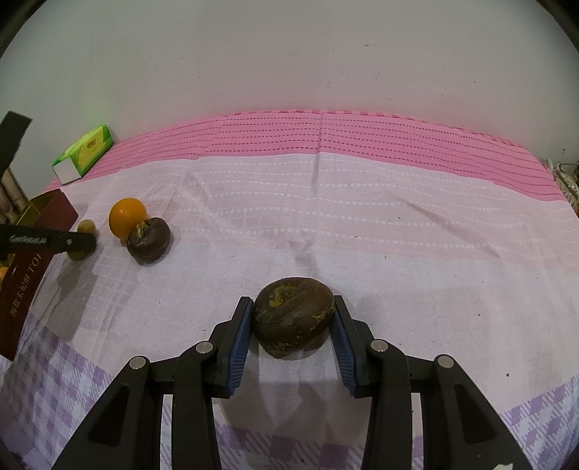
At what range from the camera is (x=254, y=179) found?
211mm

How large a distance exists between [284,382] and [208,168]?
21.9 cm

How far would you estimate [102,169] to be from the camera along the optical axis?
0.304 metres

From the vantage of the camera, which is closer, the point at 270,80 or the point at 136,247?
the point at 136,247

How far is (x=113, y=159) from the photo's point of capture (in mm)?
326

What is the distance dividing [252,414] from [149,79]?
1.603 feet

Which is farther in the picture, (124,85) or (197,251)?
(124,85)

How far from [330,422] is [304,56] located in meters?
0.403

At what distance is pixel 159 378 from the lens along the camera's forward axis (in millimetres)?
60

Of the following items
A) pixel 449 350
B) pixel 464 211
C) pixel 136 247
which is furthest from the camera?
pixel 464 211

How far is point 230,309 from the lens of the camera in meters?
0.127

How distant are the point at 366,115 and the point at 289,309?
322 mm

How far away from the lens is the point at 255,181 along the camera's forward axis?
8.21 inches

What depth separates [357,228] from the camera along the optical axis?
162 millimetres

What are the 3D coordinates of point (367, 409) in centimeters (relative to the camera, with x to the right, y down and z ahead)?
(3.8, 8.5, 8.4)

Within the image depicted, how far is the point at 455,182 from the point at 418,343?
18.4cm

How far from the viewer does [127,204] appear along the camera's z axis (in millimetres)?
159

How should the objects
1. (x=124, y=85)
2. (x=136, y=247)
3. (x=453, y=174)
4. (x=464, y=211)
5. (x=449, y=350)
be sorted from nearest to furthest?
(x=449, y=350), (x=136, y=247), (x=464, y=211), (x=453, y=174), (x=124, y=85)

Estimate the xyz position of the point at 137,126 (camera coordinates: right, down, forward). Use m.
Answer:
(-0.316, -0.230, 0.364)

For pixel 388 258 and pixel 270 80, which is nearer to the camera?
pixel 388 258

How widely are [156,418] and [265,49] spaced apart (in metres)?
0.404

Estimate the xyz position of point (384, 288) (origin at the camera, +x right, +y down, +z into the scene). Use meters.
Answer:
(0.057, 0.032, 0.128)

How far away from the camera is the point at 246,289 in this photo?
13.6 centimetres
